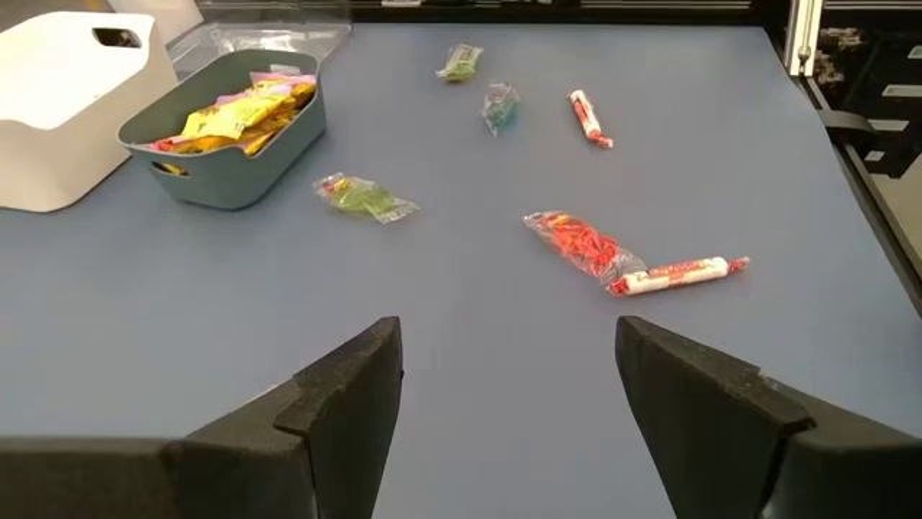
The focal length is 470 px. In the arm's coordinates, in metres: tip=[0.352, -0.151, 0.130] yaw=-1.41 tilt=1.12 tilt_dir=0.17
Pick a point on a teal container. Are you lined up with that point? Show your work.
Teal container: at (228, 179)
Going straight down, the gripper lands at: (493, 515)
Offset right in the picture ≈ -0.183 m
Offset up in the picture ≈ 0.213 m
Picture right, in the arm's axes = (cos(yaw), sin(yaw)) = (cos(-1.41), sin(-1.41)) = (0.160, -0.987)
Picture up, in the arm's axes = (-sin(yaw), cos(yaw)) = (0.987, 0.160)
Move = offset right * picture right + offset up * picture up = -0.183 * (0.160, -0.987) + 0.213 * (0.987, 0.160) = (0.181, 0.215) m
Target = tip + move = (0.352, -0.151) + (0.181, 0.215) = (0.533, 0.064) m
Distance to move = sqrt(0.181^2 + 0.215^2) = 0.281 m
Lined up (within 0.02 m)? 0.281 >= 0.02, so no
